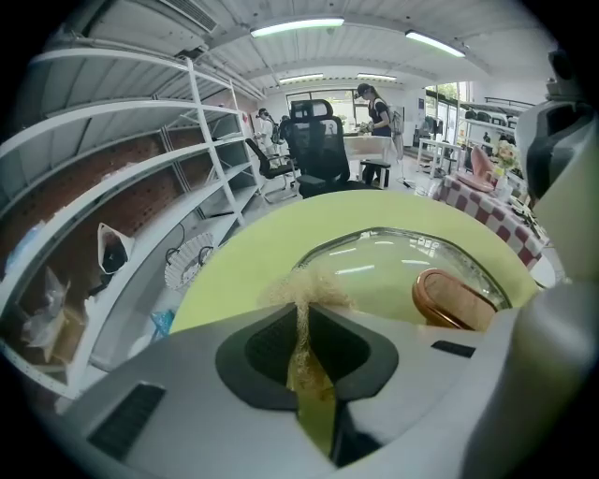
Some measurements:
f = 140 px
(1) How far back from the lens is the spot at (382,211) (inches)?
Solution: 10.3 inches
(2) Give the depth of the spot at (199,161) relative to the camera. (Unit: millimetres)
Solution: 1753 millimetres
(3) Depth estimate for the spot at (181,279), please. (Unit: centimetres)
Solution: 79.2 centimetres
